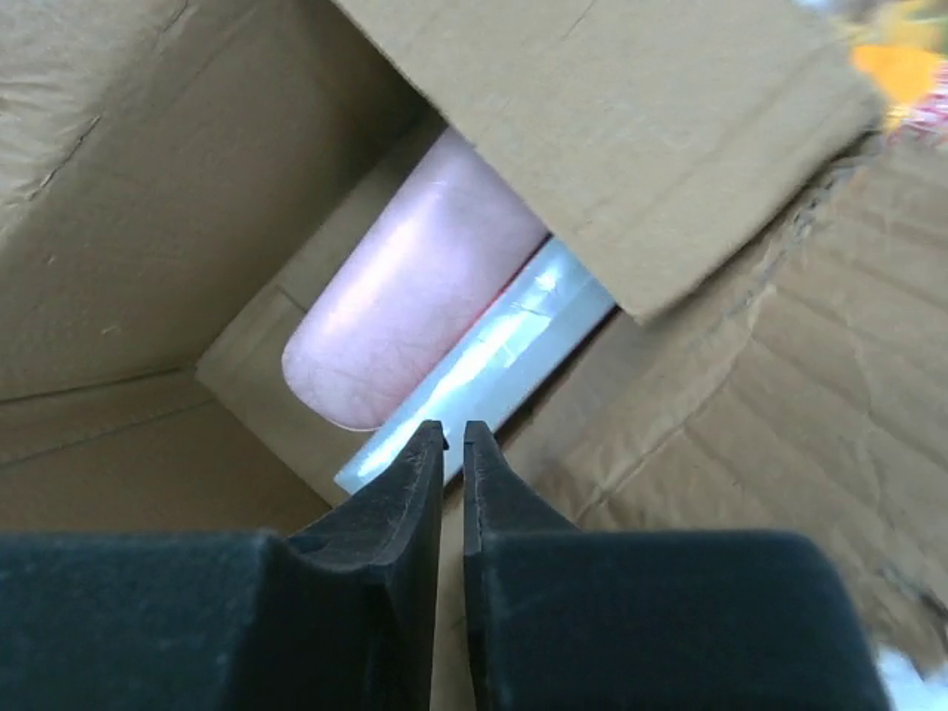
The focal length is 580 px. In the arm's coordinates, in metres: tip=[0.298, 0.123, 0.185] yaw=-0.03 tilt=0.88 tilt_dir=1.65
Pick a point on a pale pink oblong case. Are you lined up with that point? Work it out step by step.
Pale pink oblong case: at (455, 233)
Where the gripper would land if lowered vertically: (484, 413)
Gap right in the picture ≈ -0.007 m
Gap up in the picture ≈ 0.063 m
Picture right, in the arm's axes = (cos(yaw), sin(yaw)) = (cos(-0.03), sin(-0.03)) = (1.000, -0.030)
Picture up, in the arm's axes = (-sin(yaw), cos(yaw)) = (0.030, 1.000)
Move = gap right × picture right + gap up × picture up = -0.007 × (1.000, -0.030) + 0.063 × (0.030, 1.000) = (-0.005, 0.063) m
Goal = tip + move = (0.298, 0.123) + (-0.005, 0.063) = (0.293, 0.186) m
Length of the move = √((-0.005)² + 0.063²) = 0.063 m
Lined up (within 0.02 m)? 0.063 ≥ 0.02, so no
